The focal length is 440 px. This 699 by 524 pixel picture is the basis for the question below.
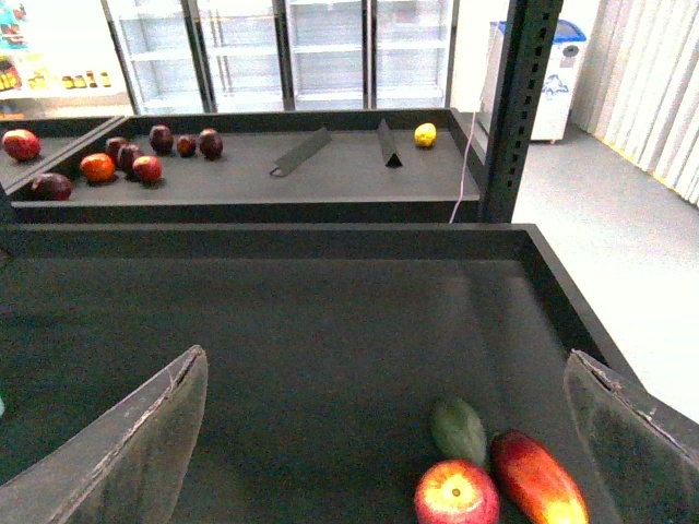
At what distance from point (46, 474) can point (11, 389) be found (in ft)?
2.289

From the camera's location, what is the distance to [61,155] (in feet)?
4.031

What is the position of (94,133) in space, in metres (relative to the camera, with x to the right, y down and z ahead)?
(-0.822, -0.431, 1.388)

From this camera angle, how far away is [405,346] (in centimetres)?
66.9

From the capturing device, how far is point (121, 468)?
0.222ft

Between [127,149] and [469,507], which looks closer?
[469,507]

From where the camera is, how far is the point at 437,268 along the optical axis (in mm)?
840

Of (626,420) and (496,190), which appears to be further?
(496,190)

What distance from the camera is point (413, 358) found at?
0.646 m

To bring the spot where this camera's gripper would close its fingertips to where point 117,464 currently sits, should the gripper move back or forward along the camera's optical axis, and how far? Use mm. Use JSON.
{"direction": "back", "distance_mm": 34}

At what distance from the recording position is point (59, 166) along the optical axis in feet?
3.901

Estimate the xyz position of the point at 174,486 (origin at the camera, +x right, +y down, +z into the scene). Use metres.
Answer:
(-0.034, 0.043, 0.084)

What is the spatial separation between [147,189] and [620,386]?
4.144 ft

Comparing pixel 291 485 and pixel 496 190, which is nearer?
pixel 291 485

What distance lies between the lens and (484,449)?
479 millimetres

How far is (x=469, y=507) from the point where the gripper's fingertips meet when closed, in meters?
0.377

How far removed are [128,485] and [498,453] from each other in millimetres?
480

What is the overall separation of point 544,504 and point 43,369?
0.675 meters

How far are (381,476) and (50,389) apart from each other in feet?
1.538

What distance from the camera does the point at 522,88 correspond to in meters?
0.702

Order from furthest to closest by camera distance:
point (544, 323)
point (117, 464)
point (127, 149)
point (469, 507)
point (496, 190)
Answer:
point (127, 149) → point (496, 190) → point (544, 323) → point (469, 507) → point (117, 464)

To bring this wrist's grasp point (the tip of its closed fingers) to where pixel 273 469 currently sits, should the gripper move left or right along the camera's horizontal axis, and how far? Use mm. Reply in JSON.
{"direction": "left", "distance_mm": 97}

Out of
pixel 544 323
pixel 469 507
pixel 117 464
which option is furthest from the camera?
pixel 544 323

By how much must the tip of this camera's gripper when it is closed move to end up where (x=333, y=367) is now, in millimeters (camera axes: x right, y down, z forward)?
(-31, 123, 534)

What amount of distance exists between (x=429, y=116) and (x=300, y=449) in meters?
1.290

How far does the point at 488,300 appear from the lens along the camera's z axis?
757 mm

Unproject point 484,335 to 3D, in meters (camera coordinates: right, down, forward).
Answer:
(0.212, 0.108, 0.685)
